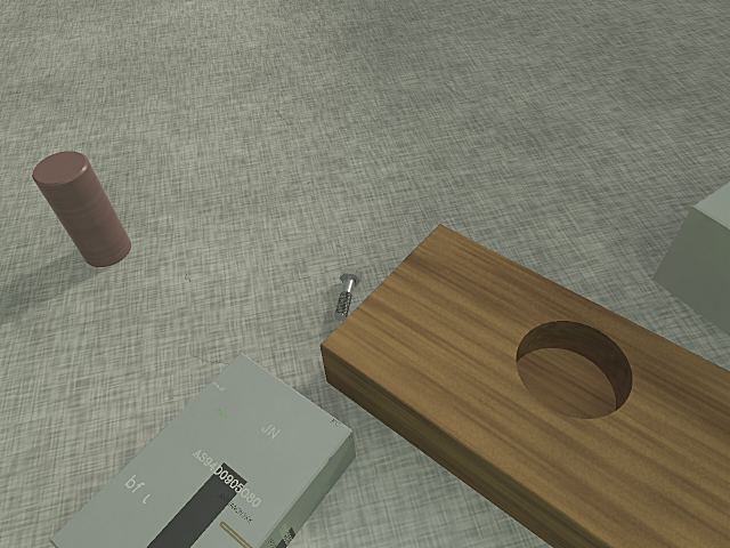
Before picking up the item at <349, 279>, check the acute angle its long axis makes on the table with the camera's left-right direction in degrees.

80

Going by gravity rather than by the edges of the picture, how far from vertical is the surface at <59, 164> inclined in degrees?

90

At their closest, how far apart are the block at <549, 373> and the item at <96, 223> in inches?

5.2

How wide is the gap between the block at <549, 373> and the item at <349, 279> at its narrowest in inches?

0.5

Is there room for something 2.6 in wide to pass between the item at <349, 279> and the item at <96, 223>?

yes

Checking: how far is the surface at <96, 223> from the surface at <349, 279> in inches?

4.9

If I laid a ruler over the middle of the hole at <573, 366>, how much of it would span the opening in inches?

1.6

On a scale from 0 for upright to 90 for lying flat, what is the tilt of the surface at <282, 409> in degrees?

90

